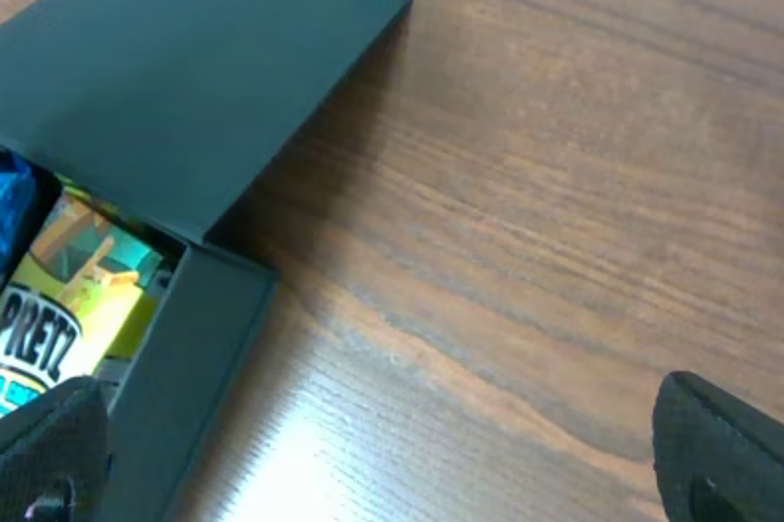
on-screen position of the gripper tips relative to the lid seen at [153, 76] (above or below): below
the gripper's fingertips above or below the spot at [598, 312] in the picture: below
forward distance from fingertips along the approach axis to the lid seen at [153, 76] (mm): 245
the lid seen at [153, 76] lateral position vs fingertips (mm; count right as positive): -111
